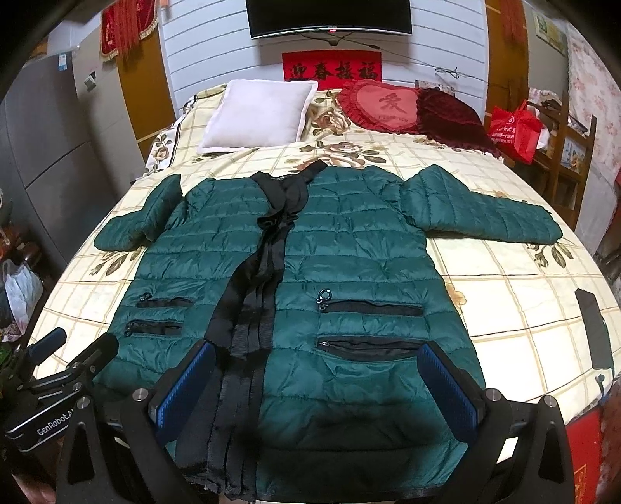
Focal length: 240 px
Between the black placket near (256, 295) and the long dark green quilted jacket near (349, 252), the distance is 13.4 centimetres.
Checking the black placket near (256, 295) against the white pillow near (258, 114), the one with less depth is the black placket.
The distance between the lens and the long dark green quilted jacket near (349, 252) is 31.5 centimetres.
